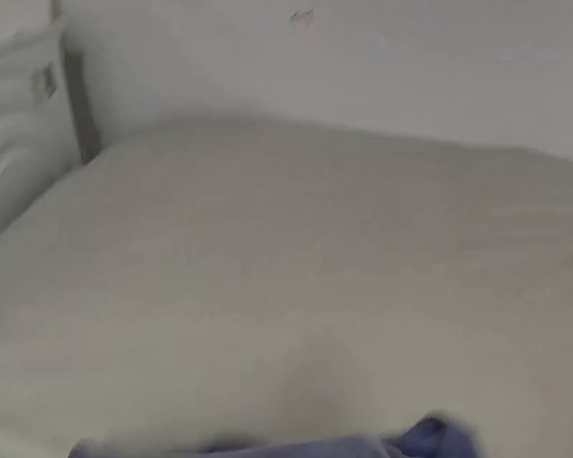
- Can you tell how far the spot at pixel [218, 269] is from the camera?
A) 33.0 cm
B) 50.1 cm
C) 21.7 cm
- B
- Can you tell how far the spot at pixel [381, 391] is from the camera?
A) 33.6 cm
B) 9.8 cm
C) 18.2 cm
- A
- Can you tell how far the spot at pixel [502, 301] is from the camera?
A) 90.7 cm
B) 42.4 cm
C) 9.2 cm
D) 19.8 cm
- B
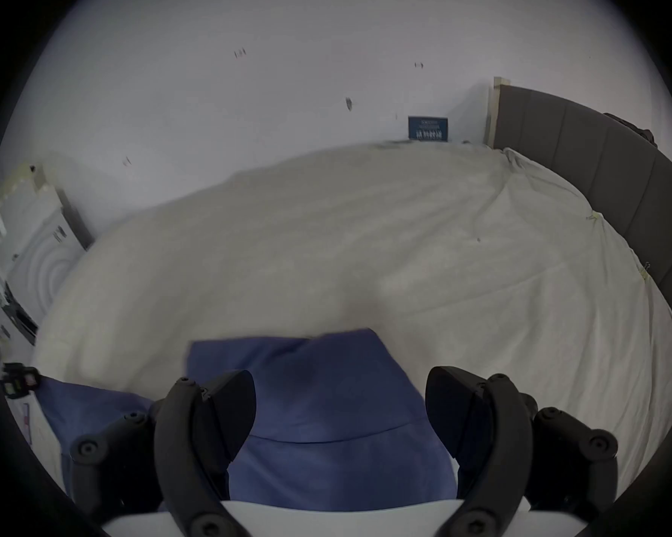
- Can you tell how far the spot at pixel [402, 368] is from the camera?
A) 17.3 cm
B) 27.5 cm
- A
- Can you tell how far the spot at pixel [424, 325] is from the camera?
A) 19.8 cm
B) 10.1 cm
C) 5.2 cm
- A
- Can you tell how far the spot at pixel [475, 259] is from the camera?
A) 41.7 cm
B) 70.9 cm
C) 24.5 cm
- C
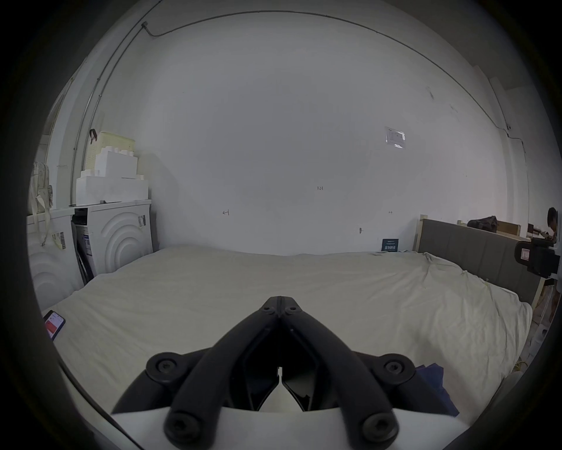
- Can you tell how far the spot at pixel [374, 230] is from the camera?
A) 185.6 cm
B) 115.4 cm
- B
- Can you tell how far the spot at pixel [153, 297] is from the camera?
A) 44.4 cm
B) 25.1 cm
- A
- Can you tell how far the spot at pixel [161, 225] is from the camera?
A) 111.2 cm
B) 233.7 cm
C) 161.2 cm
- A
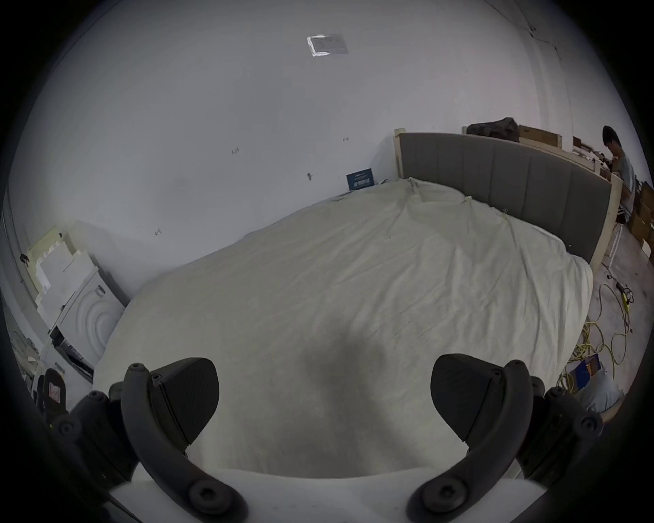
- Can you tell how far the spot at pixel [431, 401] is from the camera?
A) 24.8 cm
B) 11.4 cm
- A
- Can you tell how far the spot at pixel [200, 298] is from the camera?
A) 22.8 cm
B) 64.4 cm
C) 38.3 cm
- B
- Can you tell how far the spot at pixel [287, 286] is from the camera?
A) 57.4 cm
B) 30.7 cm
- A
